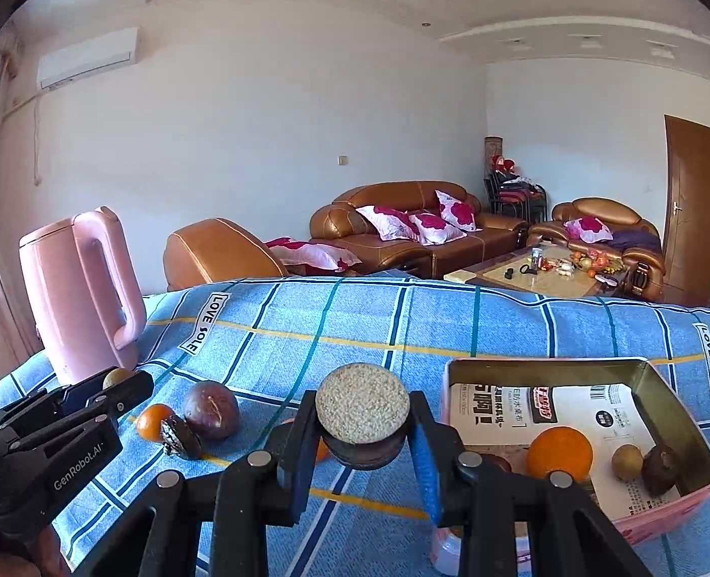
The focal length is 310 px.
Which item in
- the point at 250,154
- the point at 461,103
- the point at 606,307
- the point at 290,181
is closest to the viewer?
the point at 606,307

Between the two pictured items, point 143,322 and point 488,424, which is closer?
point 488,424

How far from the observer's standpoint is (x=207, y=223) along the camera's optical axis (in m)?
1.21

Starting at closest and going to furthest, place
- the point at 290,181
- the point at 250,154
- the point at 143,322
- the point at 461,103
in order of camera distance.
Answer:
the point at 143,322 → the point at 250,154 → the point at 290,181 → the point at 461,103

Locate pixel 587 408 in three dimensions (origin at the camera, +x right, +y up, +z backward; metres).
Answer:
(0.199, -0.097, -0.195)

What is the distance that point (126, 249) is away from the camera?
275 millimetres

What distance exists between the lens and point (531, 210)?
3.19m

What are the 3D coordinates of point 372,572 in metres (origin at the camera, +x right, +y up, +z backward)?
(0.008, -0.147, -0.111)

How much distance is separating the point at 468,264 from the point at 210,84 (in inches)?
95.69

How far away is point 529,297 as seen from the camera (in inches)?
12.07

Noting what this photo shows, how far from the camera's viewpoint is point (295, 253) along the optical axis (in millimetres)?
1435

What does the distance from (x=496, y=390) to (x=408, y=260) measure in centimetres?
178.9

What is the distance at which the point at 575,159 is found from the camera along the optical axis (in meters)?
2.93

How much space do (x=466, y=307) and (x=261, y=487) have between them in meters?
0.27

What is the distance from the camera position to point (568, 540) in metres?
0.04

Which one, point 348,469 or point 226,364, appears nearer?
point 348,469

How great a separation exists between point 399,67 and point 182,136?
7.529ft

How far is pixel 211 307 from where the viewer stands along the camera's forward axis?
0.37 meters

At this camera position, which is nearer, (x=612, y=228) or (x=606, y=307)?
(x=606, y=307)

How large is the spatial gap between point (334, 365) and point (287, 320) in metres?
0.08

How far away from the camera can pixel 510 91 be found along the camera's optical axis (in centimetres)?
329.8

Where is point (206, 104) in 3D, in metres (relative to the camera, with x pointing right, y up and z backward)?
(-1.069, 1.367, -1.775)

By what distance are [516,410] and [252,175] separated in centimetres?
235.5
